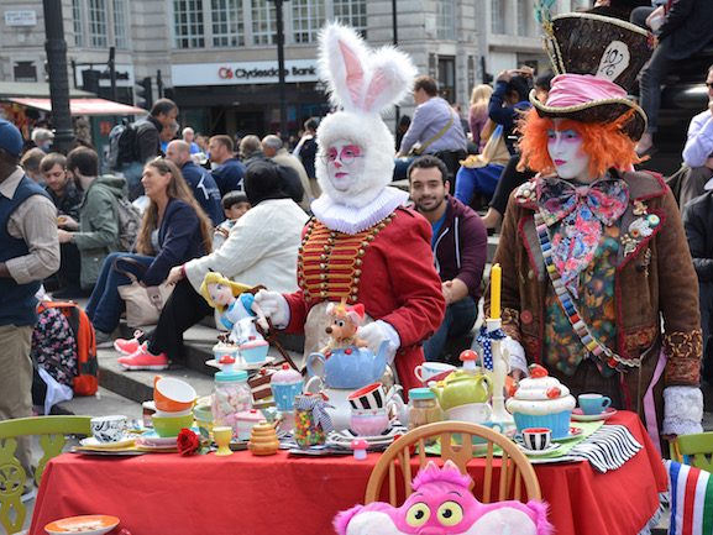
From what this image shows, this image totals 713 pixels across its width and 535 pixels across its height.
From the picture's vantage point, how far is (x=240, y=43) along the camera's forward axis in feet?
241

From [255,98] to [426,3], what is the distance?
8.70m

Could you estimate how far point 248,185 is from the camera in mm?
12997

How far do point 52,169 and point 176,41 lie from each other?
2227 inches

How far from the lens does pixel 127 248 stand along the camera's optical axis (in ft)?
57.2

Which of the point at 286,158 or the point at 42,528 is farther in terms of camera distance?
the point at 286,158

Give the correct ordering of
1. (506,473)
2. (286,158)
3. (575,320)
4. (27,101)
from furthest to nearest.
1. (27,101)
2. (286,158)
3. (575,320)
4. (506,473)

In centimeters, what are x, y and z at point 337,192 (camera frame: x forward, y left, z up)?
(772, 7, 29)

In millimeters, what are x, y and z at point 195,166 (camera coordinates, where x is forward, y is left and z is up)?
(18279, 1477, 932)

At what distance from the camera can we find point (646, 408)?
689cm

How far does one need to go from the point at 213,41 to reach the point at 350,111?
220 ft

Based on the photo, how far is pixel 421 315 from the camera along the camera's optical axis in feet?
24.2

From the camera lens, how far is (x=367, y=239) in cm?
754

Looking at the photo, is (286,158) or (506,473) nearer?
(506,473)

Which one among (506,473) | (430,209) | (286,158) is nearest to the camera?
(506,473)

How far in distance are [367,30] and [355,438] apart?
6361 cm

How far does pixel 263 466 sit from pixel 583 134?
1651 millimetres

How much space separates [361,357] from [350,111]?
5.45 feet

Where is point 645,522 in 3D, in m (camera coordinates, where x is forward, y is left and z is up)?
(5.96, -0.87, -0.76)

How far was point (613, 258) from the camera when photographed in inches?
268

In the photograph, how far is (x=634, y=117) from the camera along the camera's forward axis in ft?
22.5

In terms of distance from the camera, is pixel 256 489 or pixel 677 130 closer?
pixel 256 489

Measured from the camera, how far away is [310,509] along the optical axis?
19.7ft
